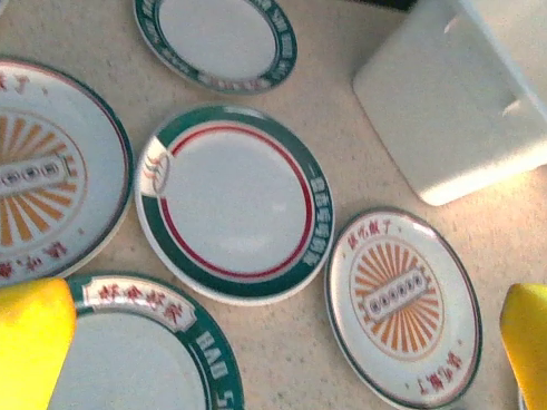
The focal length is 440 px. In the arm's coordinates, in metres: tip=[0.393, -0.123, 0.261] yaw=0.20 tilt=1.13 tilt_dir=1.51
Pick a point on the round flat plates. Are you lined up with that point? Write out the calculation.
Round flat plates: at (235, 202)
Going straight down, the gripper lands at: (105, 386)
Offset right in the image ≈ 0.076 m
Offset up in the image ≈ 0.146 m
Image right, in the arm's axes = (cos(yaw), sin(yaw)) = (cos(0.20), sin(0.20)) = (0.980, 0.199)
Image up, in the arm's axes = (-sin(yaw), cos(yaw)) = (-0.199, 0.980)
Move = offset right · image right + offset up · image up = 0.076 · (0.980, 0.199) + 0.146 · (-0.199, 0.980) = (0.045, 0.158) m
Target = tip + move = (0.393, -0.123) + (0.045, 0.158) = (0.438, 0.035) m
Distance to move = √(0.045² + 0.158²) = 0.164 m
Lined up (within 0.02 m)? 0.164 ≥ 0.02, so no
